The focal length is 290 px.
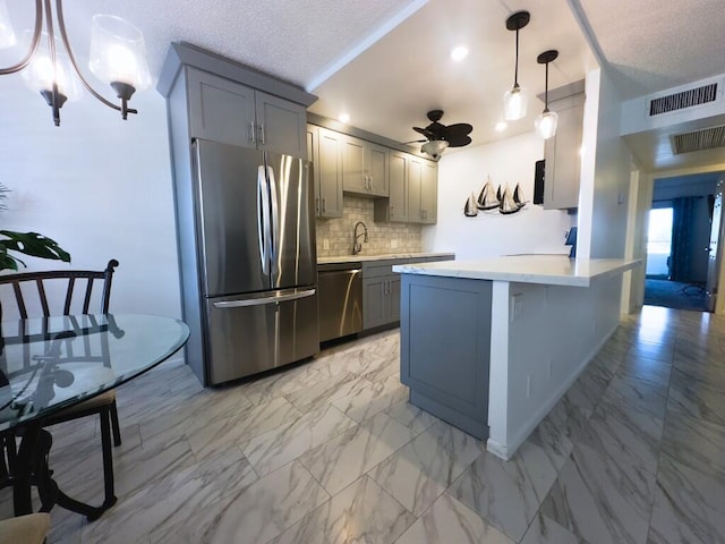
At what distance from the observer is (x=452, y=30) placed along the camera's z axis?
183 centimetres

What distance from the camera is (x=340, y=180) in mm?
3309

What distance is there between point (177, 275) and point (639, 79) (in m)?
4.37

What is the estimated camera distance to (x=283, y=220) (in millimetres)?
2377

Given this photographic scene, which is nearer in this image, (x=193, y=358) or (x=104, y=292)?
(x=104, y=292)

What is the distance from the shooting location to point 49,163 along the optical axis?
6.71 ft

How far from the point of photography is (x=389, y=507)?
1180 millimetres

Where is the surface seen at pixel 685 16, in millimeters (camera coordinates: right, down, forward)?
(1979, -1563, 1774)

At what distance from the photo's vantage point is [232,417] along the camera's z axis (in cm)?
183

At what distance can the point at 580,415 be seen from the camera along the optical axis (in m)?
1.77

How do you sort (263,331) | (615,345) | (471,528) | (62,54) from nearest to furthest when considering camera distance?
(471,528) < (62,54) < (263,331) < (615,345)

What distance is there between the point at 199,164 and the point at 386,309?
2345 mm

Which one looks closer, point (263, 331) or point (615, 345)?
point (263, 331)

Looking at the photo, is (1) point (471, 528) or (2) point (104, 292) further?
(2) point (104, 292)

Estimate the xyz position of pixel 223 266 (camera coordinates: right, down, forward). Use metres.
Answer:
(-1.02, -0.04, 2.13)

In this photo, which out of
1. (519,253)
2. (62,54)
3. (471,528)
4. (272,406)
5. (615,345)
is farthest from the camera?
(519,253)

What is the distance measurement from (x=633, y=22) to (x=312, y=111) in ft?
8.23

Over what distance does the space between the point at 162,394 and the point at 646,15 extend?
4.03m

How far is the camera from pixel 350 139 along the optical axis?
338cm

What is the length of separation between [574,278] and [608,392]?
158cm

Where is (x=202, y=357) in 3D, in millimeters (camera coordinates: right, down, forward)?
(-1189, 634, 2150)

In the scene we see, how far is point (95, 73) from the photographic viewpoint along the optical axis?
1.16m

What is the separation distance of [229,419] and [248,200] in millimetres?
1519
